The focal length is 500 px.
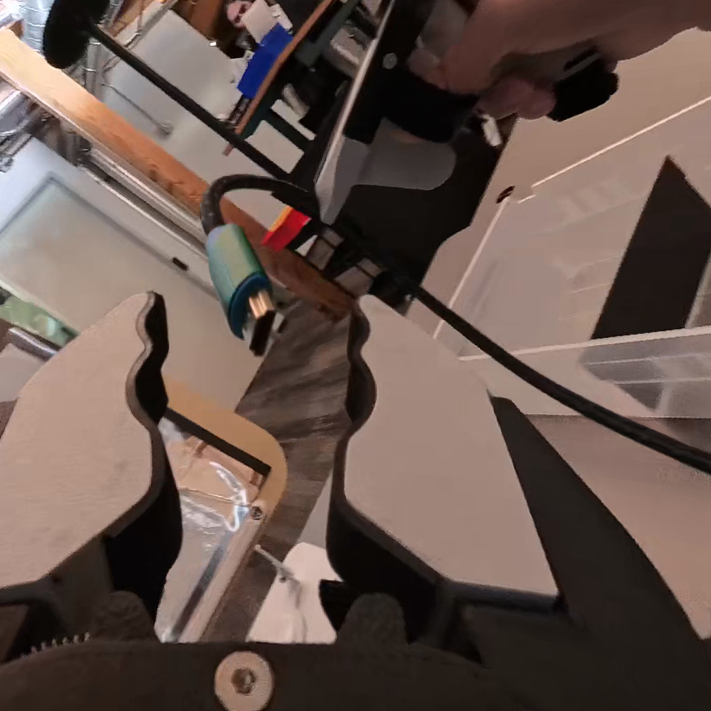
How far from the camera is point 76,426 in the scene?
0.08 meters

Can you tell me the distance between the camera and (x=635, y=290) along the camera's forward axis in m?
0.40

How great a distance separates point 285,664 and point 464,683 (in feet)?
0.06

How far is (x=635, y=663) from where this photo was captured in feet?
0.21

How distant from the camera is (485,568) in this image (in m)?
0.07

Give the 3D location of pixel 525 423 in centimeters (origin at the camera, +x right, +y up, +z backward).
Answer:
(2.7, -1.1, -9.4)

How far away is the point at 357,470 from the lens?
0.261ft

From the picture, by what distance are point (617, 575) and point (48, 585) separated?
71mm

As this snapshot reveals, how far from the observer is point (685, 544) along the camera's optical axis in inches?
13.41

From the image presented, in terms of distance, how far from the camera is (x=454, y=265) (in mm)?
815

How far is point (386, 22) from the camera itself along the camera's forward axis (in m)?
0.20

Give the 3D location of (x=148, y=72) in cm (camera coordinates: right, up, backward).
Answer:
(-79.9, 108.7, -176.2)

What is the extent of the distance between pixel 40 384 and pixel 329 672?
0.230 feet

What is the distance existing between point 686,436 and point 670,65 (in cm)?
59.3

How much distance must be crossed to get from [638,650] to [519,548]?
1.5 cm

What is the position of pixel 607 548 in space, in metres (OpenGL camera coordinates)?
(0.032, -0.025, -0.075)

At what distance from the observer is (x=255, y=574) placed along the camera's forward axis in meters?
2.28

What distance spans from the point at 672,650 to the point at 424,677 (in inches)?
1.19
